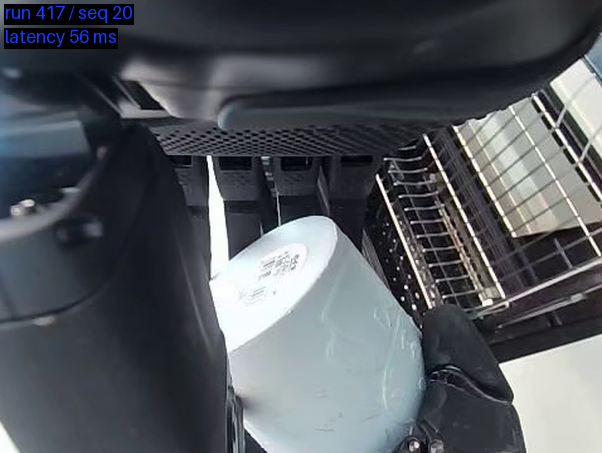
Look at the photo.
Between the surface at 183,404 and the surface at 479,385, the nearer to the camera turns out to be the surface at 183,404.
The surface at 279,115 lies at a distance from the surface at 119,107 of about 2.5 centimetres.
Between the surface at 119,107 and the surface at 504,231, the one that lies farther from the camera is the surface at 504,231.
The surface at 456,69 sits 5.5 centimetres from the camera.
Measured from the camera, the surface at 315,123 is 6.4 centimetres away.
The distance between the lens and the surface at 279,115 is 6.0 centimetres.
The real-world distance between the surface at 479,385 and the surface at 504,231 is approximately 47.1 centimetres.
